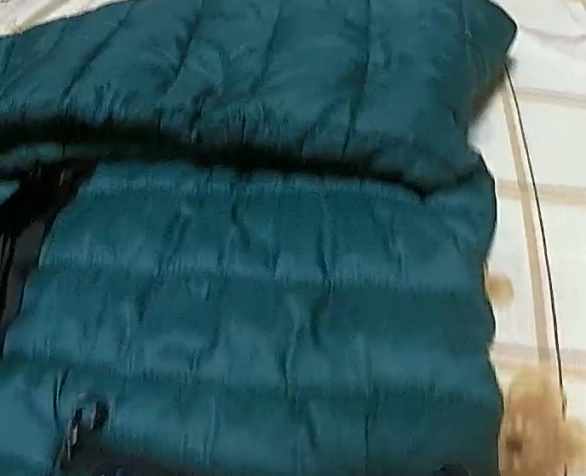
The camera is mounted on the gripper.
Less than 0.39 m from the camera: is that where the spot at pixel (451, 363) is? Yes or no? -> yes
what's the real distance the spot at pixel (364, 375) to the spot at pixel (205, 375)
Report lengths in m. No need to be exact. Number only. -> 0.05
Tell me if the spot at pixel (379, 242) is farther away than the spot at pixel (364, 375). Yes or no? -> yes
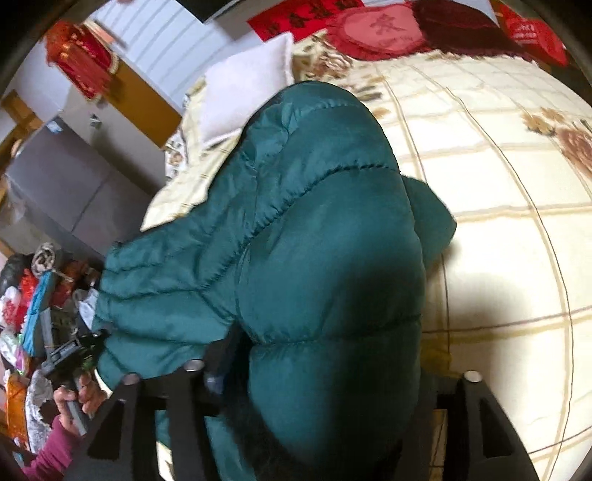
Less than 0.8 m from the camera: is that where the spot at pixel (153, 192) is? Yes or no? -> no
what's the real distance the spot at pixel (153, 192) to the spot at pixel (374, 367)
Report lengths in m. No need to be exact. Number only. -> 1.98
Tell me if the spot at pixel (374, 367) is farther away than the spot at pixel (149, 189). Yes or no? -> no
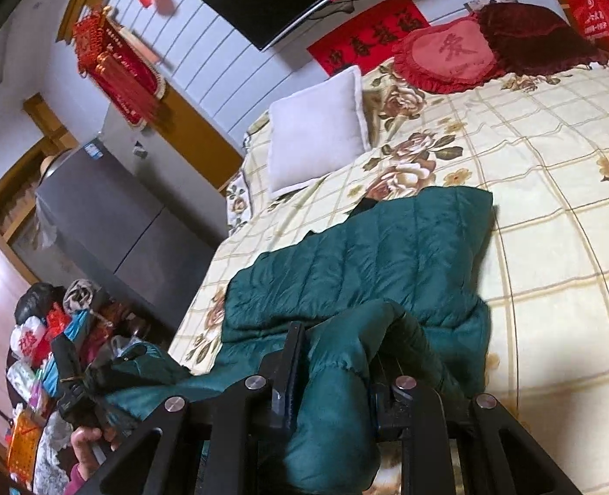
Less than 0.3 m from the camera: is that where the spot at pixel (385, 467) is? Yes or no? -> yes
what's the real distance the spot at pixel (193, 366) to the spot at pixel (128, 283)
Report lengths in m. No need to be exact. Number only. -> 0.90
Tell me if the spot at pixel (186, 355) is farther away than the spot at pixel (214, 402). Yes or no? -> yes
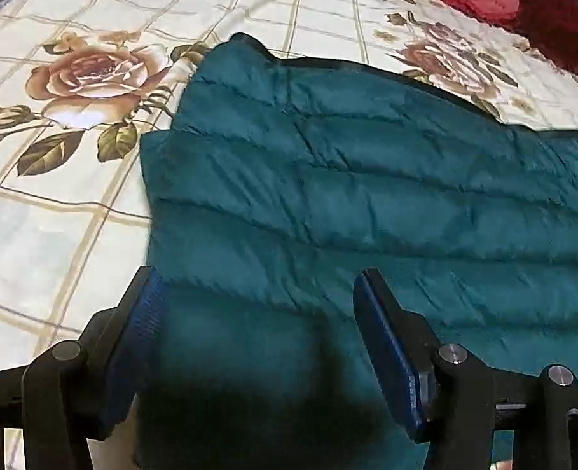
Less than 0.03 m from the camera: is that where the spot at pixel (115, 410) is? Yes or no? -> no
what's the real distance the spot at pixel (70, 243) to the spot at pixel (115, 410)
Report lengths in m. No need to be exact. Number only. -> 0.21
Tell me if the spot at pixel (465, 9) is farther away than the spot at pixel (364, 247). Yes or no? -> yes
